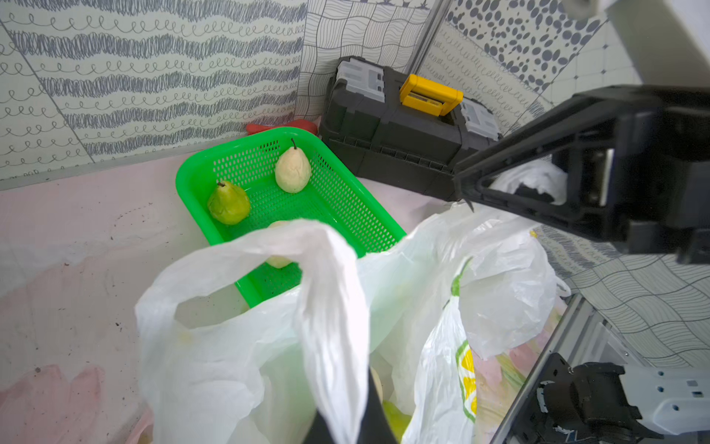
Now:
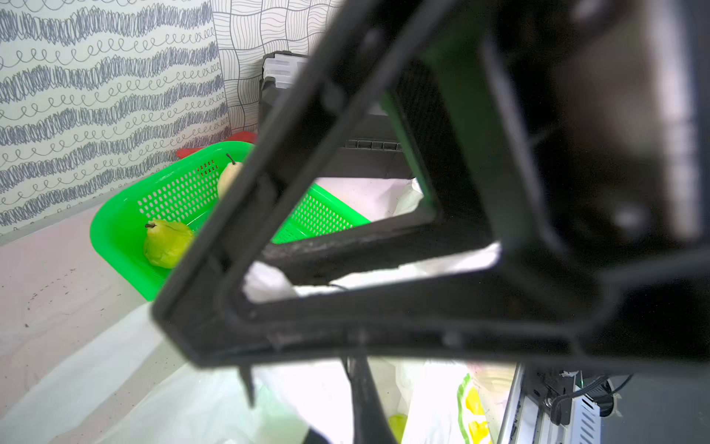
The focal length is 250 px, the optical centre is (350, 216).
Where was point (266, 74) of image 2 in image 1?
[340, 76]
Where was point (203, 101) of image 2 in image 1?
[278, 86]
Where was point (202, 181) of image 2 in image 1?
[265, 157]
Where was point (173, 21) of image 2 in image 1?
[274, 15]
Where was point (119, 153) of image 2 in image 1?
[202, 115]
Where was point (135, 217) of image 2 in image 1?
[209, 173]
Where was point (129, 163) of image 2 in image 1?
[207, 125]
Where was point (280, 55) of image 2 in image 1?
[354, 60]
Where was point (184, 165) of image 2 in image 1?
[256, 139]
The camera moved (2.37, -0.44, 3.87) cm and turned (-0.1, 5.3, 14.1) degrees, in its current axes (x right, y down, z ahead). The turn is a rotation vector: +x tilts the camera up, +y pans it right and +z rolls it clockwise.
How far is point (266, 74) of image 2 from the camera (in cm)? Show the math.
Match in image 1: (340, 76)
Lens distortion: small, but non-square pixels can throw off triangulation
Depth: about 46.0 cm
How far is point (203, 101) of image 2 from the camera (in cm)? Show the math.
Match in image 1: (278, 86)
Lens distortion: small, but non-square pixels can throw off triangulation
Depth: about 51.1 cm
